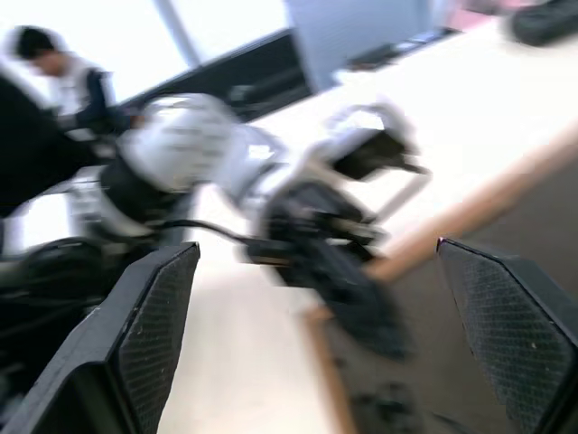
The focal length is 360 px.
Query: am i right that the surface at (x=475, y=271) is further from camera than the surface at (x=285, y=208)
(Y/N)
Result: N.
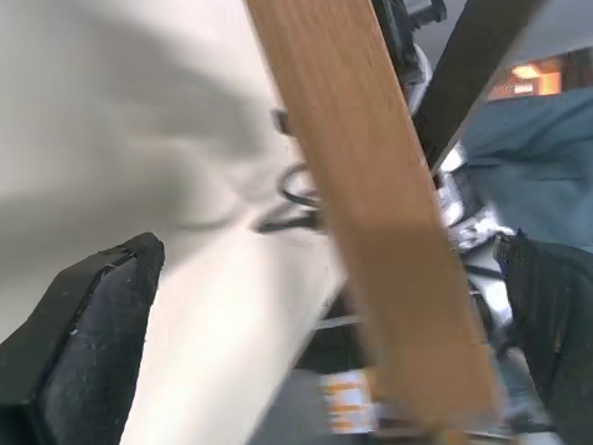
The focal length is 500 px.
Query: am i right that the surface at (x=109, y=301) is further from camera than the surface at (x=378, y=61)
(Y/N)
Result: N.
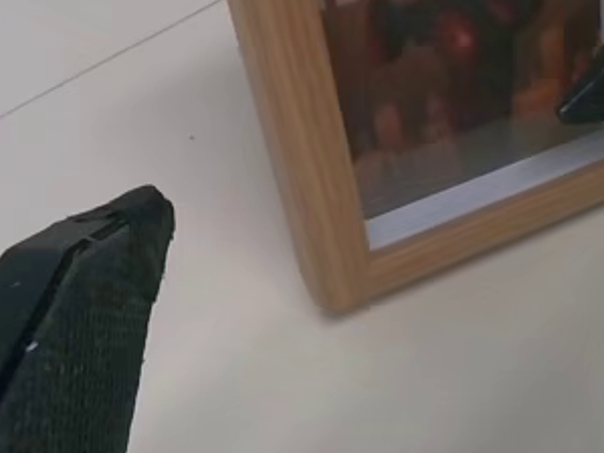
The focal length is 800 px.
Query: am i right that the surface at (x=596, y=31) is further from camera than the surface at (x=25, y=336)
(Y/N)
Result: Y.
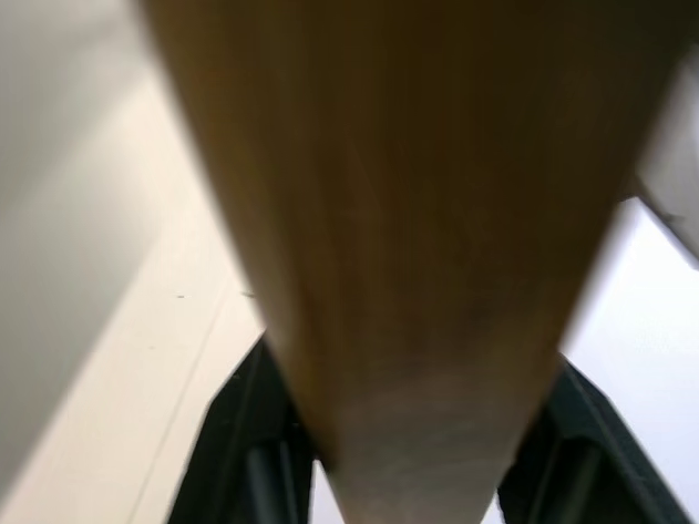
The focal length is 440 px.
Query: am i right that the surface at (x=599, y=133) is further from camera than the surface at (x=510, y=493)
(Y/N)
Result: N.
